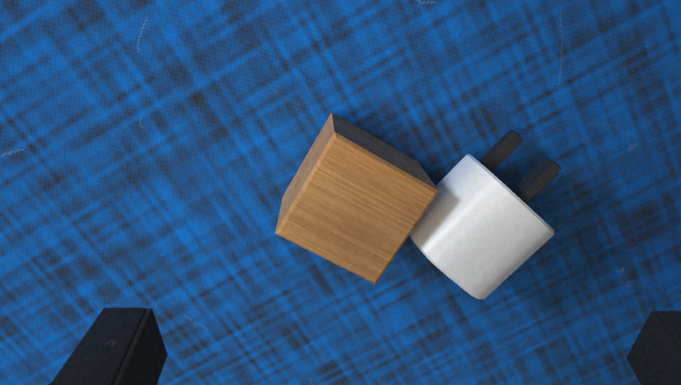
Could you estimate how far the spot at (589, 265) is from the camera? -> 23.2 centimetres
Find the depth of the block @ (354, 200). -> 17.0 centimetres
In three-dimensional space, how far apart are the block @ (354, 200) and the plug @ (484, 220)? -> 4.9 centimetres
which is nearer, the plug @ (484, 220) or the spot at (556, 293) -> the plug @ (484, 220)
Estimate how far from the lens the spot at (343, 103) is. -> 20.2 centimetres
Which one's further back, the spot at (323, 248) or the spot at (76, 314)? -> the spot at (76, 314)
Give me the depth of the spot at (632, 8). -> 19.4 centimetres
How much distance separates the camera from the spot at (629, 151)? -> 21.4 centimetres
